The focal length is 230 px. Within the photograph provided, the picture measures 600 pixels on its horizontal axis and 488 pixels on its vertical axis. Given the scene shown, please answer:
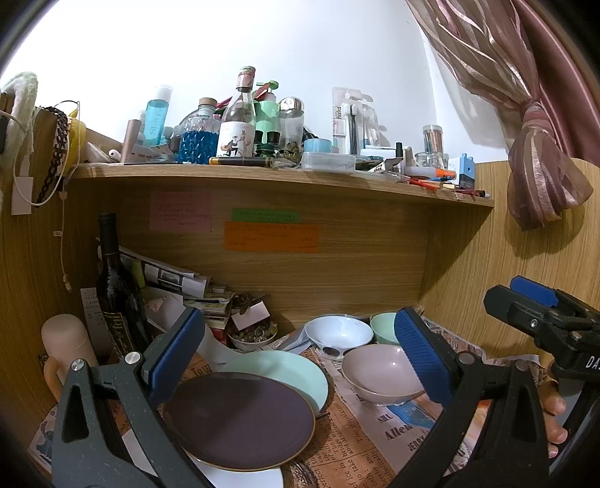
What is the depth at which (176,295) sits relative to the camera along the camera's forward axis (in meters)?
0.336

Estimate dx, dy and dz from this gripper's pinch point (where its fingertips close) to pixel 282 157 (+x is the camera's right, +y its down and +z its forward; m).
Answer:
(-0.023, -0.145, 0.158)

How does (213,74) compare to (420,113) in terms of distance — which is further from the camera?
(420,113)

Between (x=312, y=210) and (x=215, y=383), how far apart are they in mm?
389

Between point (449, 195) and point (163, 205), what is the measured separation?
1.807 feet

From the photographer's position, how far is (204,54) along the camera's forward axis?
0.390 m

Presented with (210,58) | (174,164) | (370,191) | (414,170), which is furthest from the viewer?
(210,58)

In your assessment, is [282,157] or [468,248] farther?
[468,248]

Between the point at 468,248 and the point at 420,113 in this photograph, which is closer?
the point at 468,248

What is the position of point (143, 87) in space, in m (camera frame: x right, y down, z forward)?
(-0.387, -0.382, 0.371)

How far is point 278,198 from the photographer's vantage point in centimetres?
47.9

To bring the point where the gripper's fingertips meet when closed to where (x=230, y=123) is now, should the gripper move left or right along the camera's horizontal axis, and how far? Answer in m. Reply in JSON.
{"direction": "left", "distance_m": 0.092}

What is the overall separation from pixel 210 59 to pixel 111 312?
0.569m

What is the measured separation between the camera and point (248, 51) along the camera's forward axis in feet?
1.351

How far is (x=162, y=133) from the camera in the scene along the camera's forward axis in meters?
0.325

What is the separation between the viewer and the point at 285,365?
0.387 metres

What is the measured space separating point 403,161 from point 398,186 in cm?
4.8

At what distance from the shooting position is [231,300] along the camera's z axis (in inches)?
17.31

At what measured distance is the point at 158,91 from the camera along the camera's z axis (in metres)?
0.291

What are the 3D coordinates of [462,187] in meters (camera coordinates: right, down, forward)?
(0.345, -0.116, 0.388)

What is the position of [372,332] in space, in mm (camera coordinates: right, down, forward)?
(154, 190, 441)

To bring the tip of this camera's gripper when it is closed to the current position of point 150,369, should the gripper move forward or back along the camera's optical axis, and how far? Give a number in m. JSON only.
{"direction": "back", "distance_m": 0.074}

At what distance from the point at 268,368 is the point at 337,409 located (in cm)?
15.3

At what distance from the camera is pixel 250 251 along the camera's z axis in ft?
1.602

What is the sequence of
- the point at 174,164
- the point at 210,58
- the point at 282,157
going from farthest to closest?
the point at 210,58, the point at 282,157, the point at 174,164

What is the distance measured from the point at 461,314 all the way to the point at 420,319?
1.582 ft

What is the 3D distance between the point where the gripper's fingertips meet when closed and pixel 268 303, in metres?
0.404
